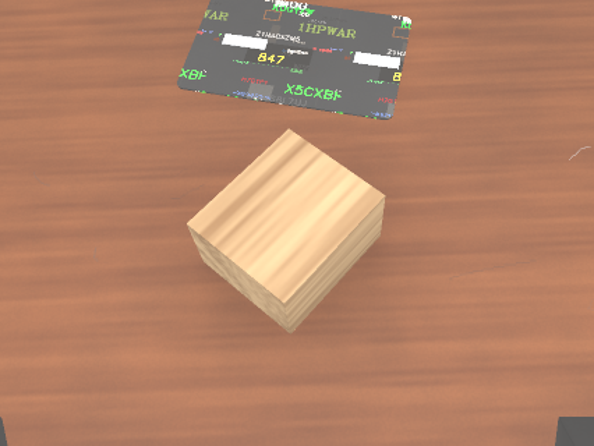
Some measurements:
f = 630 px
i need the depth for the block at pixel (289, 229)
The block at pixel (289, 229) sits about 18.6cm away.

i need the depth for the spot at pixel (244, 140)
The spot at pixel (244, 140) sits about 23.5cm away.

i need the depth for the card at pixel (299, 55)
The card at pixel (299, 55) sits about 25.3cm away.

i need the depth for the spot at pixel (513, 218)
The spot at pixel (513, 218) sits about 21.3cm away.

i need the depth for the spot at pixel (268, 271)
The spot at pixel (268, 271) sits about 18.0cm away.

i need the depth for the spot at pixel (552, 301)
The spot at pixel (552, 301) sits about 19.7cm away.

